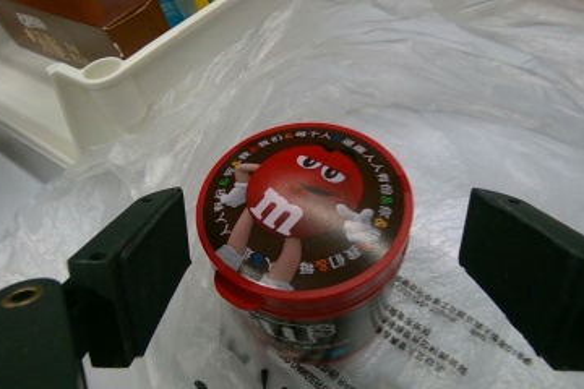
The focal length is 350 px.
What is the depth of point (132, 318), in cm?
6.8
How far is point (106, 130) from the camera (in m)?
0.160
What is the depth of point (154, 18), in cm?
24.9
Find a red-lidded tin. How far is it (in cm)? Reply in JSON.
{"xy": [304, 214], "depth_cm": 9.8}
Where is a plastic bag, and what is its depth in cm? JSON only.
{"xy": [487, 85], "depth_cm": 20.7}
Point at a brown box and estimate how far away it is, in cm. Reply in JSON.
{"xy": [77, 31], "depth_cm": 24.9}
